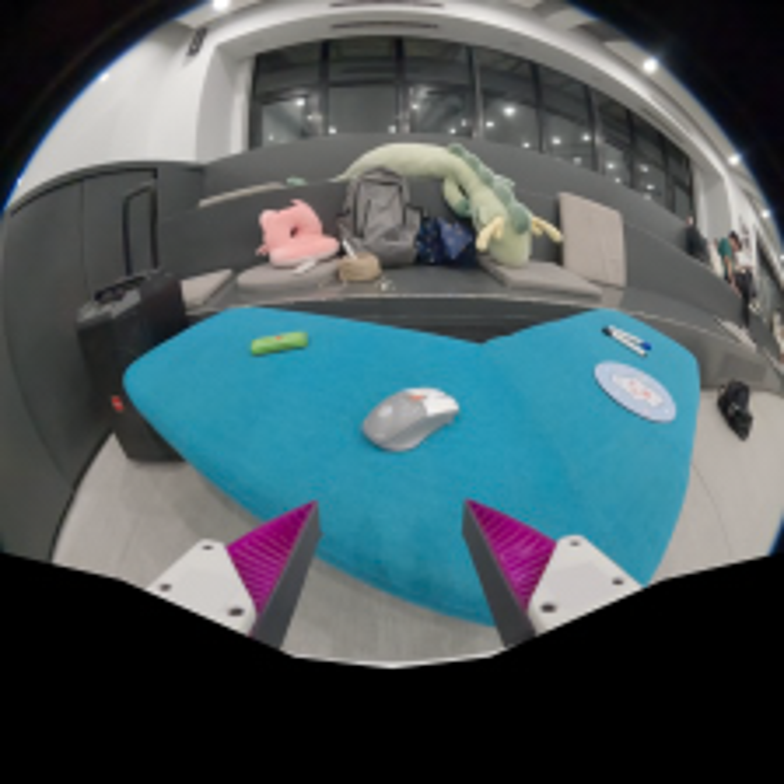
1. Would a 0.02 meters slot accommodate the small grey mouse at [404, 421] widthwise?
Nope
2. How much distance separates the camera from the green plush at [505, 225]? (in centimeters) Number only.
98.5
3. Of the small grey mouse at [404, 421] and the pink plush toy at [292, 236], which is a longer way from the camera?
pink plush toy
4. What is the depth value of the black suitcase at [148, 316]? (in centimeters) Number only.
59.3
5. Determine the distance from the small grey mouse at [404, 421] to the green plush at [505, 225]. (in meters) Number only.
1.012
